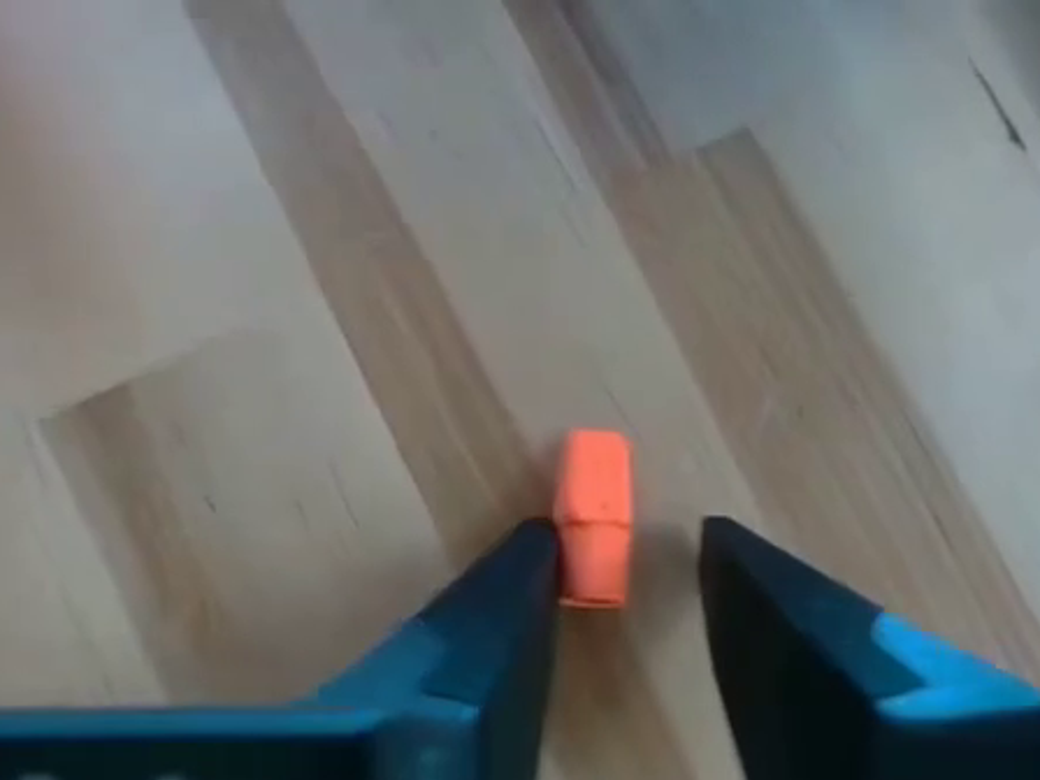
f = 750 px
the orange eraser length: 24 mm.
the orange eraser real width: 10 mm.
